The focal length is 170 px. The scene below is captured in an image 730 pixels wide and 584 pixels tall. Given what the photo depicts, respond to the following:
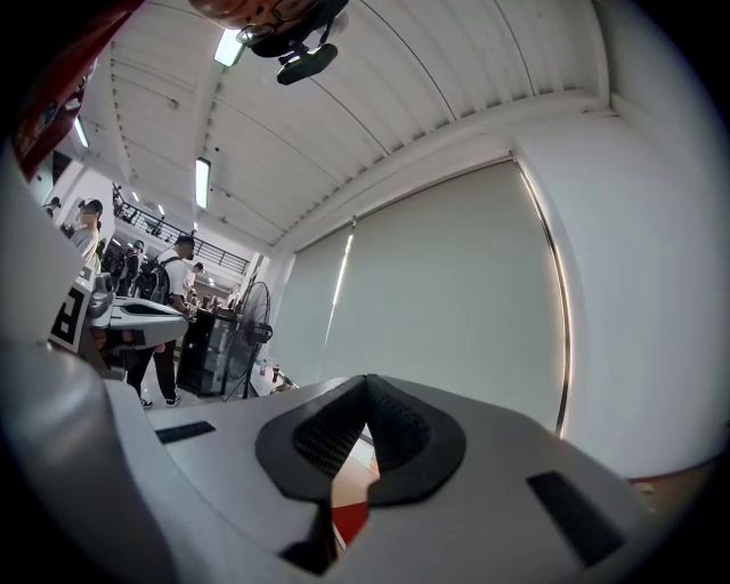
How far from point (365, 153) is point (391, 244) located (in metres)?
1.051

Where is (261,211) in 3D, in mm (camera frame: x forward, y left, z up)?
(2609, 1882, 1445)

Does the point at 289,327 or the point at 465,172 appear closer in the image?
the point at 465,172

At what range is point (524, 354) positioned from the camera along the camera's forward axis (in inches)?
25.28

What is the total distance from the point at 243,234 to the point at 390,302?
3841mm

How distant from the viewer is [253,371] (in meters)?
2.375

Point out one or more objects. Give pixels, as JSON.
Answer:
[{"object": "red book", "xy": [349, 520]}]

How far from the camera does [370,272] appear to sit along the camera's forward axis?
1570 mm

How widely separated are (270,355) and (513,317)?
3.157 metres

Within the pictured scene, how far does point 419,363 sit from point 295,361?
1.601 metres

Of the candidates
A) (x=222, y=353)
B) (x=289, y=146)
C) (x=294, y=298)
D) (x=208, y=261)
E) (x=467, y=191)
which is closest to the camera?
(x=467, y=191)

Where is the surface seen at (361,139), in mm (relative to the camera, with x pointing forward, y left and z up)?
(1366, 74, 1504)

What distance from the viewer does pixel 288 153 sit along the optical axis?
1.549 metres

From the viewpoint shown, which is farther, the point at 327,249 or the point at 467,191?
the point at 327,249

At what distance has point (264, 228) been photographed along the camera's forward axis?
3.138 metres

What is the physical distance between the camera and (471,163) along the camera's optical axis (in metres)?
1.084

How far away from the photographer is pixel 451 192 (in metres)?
1.227

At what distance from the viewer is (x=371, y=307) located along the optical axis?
1.420m
